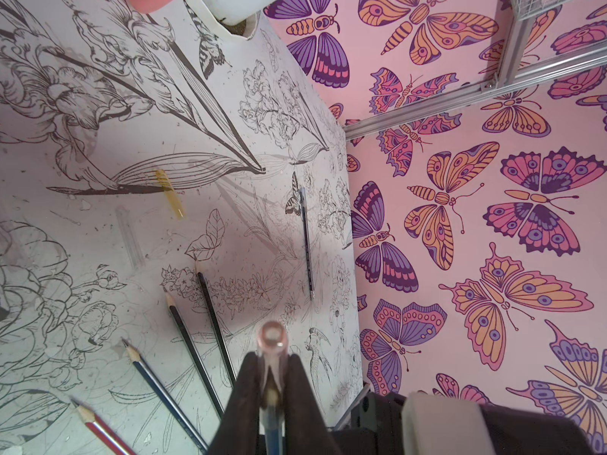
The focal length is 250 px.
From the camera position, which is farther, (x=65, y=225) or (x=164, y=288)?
(x=164, y=288)

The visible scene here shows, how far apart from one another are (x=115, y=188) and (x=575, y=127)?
0.911 metres

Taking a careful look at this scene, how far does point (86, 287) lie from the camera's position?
16.6cm

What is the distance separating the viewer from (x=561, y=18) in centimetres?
56.8

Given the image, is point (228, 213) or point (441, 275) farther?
point (441, 275)

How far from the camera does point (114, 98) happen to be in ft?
0.642

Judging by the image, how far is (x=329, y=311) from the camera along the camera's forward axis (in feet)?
1.858

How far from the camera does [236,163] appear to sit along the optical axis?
1.088ft

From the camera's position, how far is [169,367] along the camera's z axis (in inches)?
8.59

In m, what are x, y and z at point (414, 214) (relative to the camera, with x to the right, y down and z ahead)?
(0.312, -0.037, 0.780)

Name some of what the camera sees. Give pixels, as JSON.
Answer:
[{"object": "clear protective cover", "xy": [271, 341]}]

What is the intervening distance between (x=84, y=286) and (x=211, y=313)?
0.122 meters

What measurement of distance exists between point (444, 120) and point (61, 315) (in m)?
0.909

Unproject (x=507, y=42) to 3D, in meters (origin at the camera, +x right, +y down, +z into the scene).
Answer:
(0.426, -0.368, 0.591)

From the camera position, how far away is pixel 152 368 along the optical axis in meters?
0.204

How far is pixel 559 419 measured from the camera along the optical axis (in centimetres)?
8.8

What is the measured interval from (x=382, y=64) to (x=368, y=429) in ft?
2.302

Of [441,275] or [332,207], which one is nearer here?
[332,207]
